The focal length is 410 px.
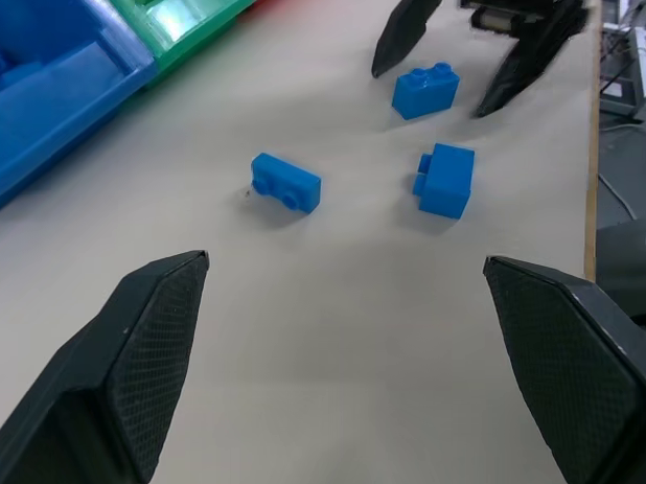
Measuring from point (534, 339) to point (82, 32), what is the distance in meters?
0.237

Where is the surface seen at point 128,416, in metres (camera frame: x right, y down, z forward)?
(-0.029, 0.026, 0.061)

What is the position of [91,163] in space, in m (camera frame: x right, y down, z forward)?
(-0.118, -0.040, 0.206)

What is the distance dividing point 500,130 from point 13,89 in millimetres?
231

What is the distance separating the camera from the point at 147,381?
0.067 meters

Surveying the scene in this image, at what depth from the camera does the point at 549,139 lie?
21.8 cm

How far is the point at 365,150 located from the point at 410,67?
0.085 meters

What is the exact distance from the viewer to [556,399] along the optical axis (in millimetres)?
73

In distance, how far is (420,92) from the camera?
22.5cm

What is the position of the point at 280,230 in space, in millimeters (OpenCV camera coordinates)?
(-19, -5, 184)

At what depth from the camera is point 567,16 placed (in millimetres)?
209

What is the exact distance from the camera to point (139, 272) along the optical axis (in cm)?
7.9

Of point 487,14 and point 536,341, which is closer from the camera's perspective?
point 536,341

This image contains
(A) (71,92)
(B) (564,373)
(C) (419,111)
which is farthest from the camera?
(C) (419,111)

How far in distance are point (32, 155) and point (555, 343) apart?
195 mm

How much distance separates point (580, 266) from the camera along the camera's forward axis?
0.556 feet

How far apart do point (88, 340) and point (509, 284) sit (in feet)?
0.271

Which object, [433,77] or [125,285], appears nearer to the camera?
[125,285]

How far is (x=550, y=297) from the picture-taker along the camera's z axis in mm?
76

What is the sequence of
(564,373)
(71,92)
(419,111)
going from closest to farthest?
(564,373) < (71,92) < (419,111)

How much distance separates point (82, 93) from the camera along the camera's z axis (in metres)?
0.185
